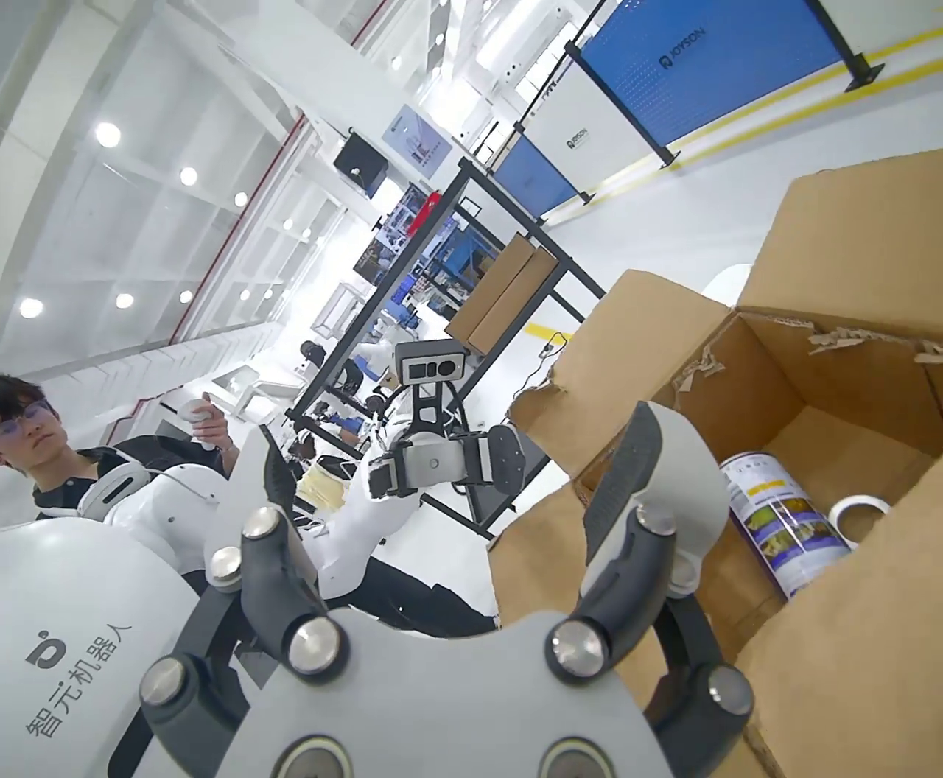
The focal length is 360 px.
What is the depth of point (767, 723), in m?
0.166
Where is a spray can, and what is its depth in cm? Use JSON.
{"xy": [790, 535], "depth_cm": 27.3}
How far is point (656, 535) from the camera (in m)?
0.070
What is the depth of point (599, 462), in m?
0.376
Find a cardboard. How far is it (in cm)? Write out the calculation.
Location: (535, 271)
Edges: (475, 349), (548, 253)
Apparent span = √((548 - 475)² + (349 - 253)²) = 121 px
Actual span ≈ 31.1 cm
Depth = focal length × actual span / apparent span = 360 × 31.1 / 121 = 92.5 cm
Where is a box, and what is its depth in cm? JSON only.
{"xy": [823, 371], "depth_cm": 30.4}
